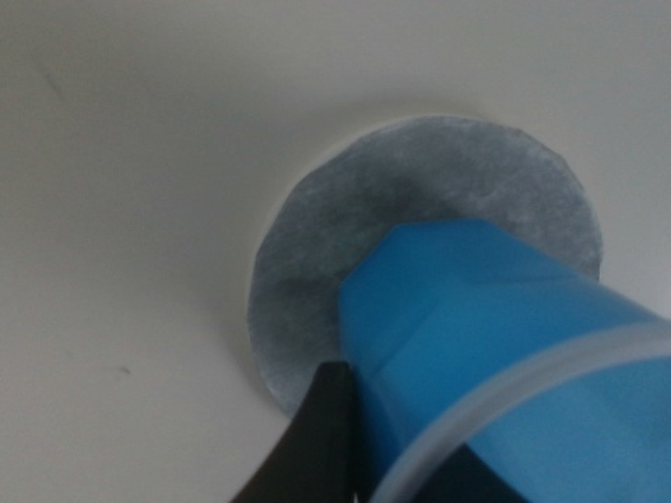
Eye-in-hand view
- Taking depth into account, what's the distance between the mat at pixel 459,161 and the spot at pixel 288,316?
(A) 3.4in
(B) 2.2in
- (B)
- If you measured straight from the cup at pixel 501,329 to the spot at pixel 373,35 with a ruler, what would you get?
(A) 1.3in
(B) 2.9in
- (B)
- Could you figure out which of the spot at pixel 390,211 and the spot at pixel 378,383 is farther away?
(A) the spot at pixel 390,211
(B) the spot at pixel 378,383
- (A)
- Depth estimate for the cup at pixel 501,329, please.
(A) 3.8in
(B) 9.3in
(C) 5.9in
- (C)
- What depth would a depth sensor at the camera report for the mat at pixel 459,161?
(A) 5.9in
(B) 10.8in
- (A)
